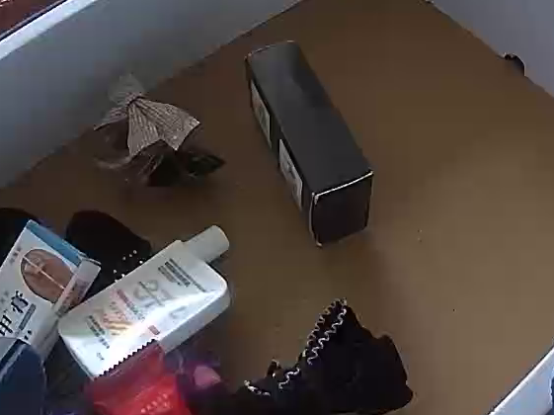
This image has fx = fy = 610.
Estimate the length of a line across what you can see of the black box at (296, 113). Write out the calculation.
Actual span: about 11.3 cm
Opposite edges: (263, 48), (356, 230)
Apparent span = sqrt((356 - 263)^2 + (230 - 48)^2) = 204 px
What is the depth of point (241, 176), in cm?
36.6
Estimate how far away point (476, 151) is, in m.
0.366
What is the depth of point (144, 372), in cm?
26.0
